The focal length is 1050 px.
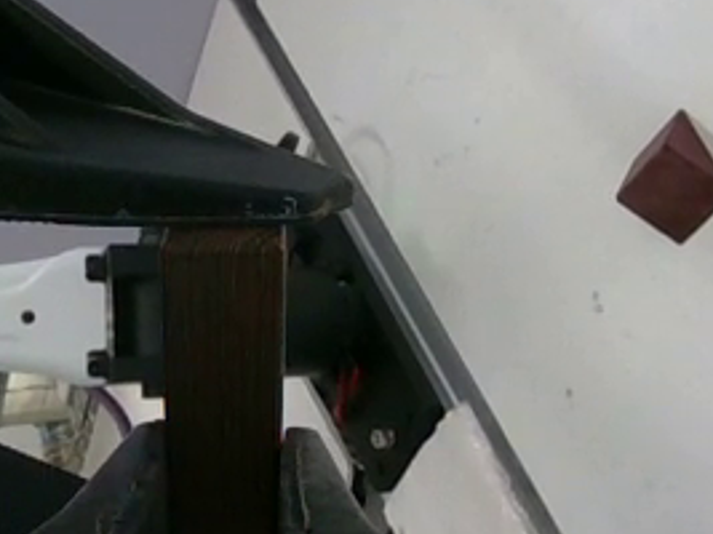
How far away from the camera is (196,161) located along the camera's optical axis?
0.129m

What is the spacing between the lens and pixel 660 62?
1.326 ft

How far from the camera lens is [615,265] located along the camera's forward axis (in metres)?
0.420

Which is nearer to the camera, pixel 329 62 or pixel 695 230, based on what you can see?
pixel 695 230

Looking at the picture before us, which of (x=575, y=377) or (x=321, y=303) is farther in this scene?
(x=321, y=303)

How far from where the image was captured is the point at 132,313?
49.2 cm

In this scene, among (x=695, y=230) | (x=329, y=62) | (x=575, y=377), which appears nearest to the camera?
(x=695, y=230)

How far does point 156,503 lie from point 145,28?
696mm

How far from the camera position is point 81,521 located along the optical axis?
10.1 centimetres

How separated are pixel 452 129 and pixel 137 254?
0.165 metres

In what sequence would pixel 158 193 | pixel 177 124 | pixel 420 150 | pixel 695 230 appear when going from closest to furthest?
pixel 158 193, pixel 177 124, pixel 695 230, pixel 420 150

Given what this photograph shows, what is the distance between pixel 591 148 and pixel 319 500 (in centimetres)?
34.7

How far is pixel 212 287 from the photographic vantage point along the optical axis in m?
0.122

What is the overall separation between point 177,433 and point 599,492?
12.84 inches

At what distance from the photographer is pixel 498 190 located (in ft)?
1.604

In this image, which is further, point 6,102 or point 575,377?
point 575,377

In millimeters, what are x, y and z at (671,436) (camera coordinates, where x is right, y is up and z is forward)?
(115, -62, 392)

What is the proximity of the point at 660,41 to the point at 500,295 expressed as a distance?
0.134 metres

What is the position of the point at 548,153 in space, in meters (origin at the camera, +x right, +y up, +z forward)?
(0.081, 0.048, 0.459)

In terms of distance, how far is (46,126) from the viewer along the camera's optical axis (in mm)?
133

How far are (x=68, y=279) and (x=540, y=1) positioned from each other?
24.8 cm

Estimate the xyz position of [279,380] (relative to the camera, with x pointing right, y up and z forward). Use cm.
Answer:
(-1.0, -1.4, 12.8)

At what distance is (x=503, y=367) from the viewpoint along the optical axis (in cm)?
48.1
